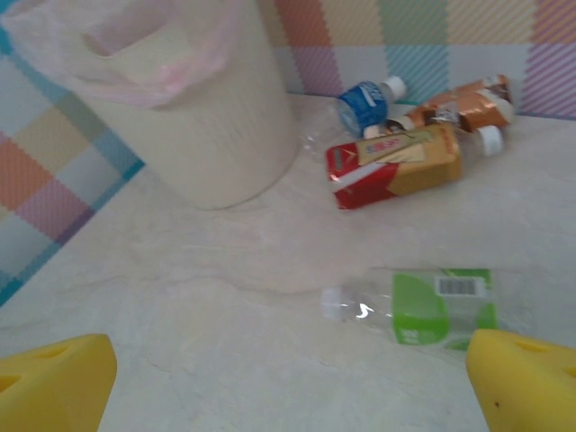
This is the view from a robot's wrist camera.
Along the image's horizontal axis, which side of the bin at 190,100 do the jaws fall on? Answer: Right
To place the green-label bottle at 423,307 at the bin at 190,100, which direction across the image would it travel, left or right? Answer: Left
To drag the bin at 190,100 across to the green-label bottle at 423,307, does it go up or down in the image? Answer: Down
